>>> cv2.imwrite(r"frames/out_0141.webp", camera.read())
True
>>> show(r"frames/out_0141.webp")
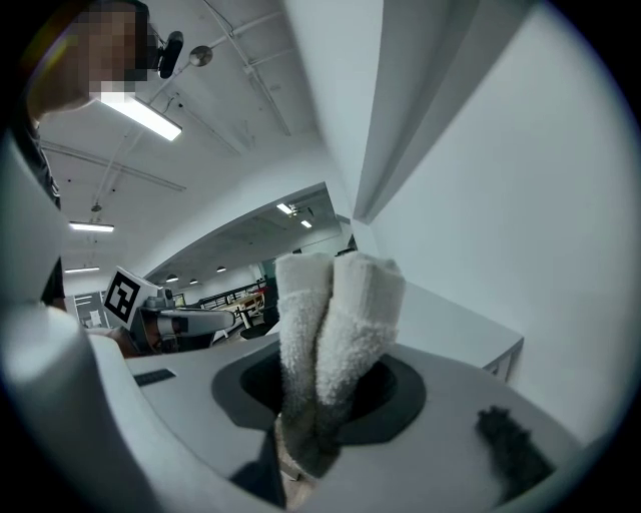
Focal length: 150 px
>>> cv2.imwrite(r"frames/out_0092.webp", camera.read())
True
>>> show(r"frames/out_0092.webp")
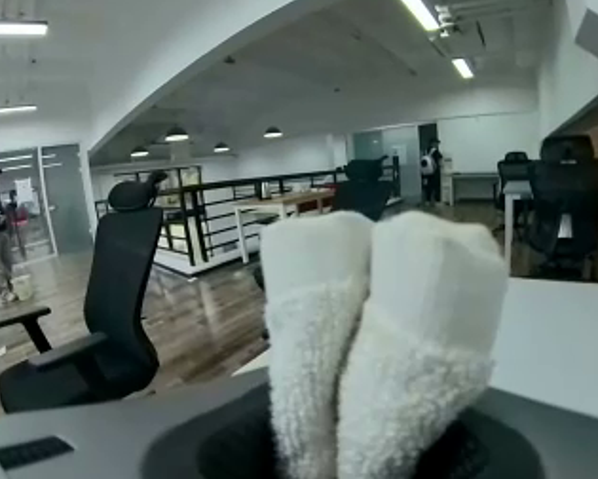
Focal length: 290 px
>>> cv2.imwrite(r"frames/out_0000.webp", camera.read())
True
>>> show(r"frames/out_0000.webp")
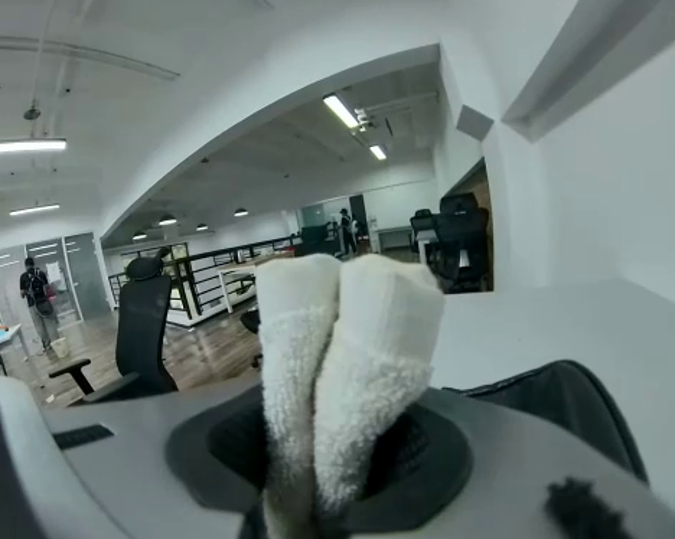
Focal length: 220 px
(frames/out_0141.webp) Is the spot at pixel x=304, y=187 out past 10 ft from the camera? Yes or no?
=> no
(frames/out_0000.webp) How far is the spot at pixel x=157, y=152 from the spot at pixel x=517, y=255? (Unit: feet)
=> 13.1 ft
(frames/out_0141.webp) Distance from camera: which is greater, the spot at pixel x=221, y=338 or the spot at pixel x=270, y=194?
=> the spot at pixel x=221, y=338
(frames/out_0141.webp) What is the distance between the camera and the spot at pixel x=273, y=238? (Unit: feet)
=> 19.8 ft
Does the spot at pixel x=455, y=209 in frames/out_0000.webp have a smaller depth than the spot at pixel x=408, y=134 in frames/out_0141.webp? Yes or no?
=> no
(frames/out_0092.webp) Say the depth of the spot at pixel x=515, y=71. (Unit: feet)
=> 12.5 ft
